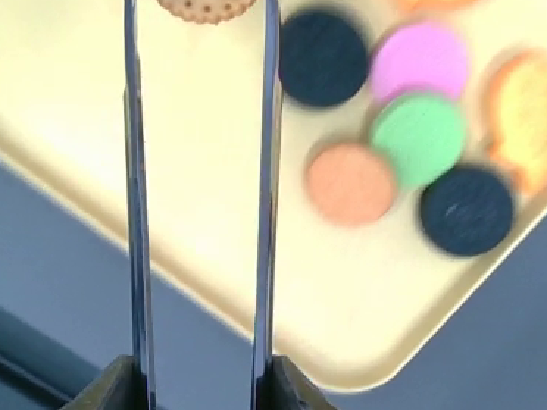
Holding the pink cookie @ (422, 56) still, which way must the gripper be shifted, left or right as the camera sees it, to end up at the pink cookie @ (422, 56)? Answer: right
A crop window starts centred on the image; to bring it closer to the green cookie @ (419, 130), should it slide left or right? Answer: right
